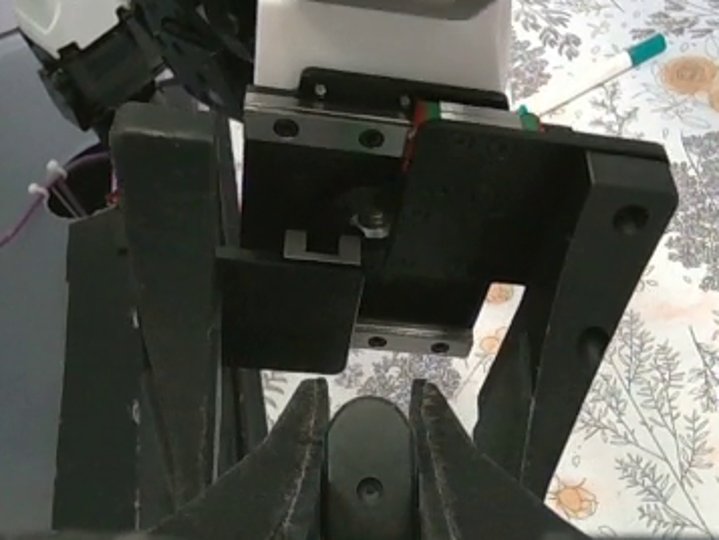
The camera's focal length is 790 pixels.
Between the spot at pixel (303, 476) and the spot at pixel (188, 480), the greater distance from the camera belongs to the spot at pixel (188, 480).
The nearer to the camera, of the spot at pixel (15, 138) and the spot at pixel (323, 61), is the spot at pixel (323, 61).
Comparing the spot at pixel (327, 242) with the spot at pixel (645, 327), the nearer to the camera is the spot at pixel (327, 242).
The spot at pixel (343, 218) lies at roughly 0.204 metres from the camera.
The real-world distance between the spot at pixel (303, 476) and the spot at pixel (343, 218) is approximately 0.113 metres.
